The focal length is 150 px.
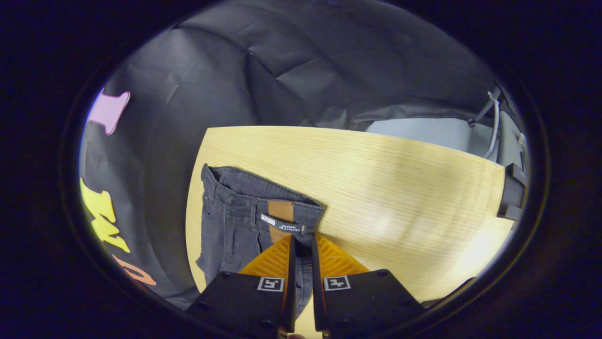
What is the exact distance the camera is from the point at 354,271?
74mm

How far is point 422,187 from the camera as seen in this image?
100mm

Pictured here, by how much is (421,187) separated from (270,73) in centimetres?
76.3

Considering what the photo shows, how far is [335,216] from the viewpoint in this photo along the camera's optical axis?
5.56 inches

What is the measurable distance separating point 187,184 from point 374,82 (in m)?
1.011

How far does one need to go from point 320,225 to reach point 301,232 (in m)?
0.022

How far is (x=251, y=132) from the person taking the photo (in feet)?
0.812

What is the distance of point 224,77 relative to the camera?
41.6 cm

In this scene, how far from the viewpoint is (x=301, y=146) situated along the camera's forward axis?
7.04 inches

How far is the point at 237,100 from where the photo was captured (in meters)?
0.503

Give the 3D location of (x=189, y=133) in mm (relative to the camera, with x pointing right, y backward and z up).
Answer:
(-409, -421, 166)

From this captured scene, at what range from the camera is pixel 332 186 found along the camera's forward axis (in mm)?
148

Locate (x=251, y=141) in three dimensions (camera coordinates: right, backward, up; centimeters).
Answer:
(-8.5, -24.0, 6.0)

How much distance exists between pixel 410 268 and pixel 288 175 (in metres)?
0.181

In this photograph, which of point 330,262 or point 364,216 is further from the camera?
point 364,216

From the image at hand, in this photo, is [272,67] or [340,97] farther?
[340,97]
